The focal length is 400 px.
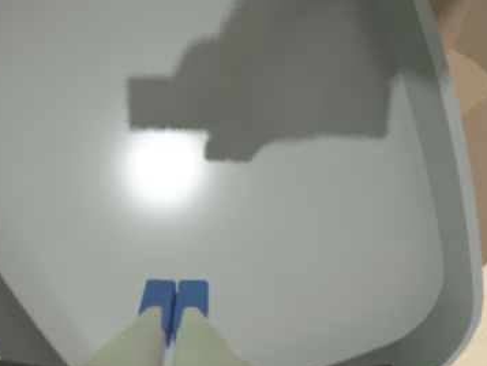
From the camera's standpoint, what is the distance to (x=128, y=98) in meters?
0.180

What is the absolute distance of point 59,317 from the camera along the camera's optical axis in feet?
0.741

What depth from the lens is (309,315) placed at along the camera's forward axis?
227 millimetres

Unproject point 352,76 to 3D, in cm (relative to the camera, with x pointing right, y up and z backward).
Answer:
(5.1, 4.9, -17.9)

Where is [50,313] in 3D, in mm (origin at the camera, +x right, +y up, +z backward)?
(-120, -83, -225)

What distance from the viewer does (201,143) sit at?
7.44 inches

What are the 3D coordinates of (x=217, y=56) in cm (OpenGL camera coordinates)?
(-1.1, 5.6, -17.5)

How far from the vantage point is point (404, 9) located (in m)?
0.142

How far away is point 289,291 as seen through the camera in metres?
0.220

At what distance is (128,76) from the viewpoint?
0.579 ft

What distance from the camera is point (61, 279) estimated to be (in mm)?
215

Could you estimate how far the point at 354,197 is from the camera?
20.1 cm
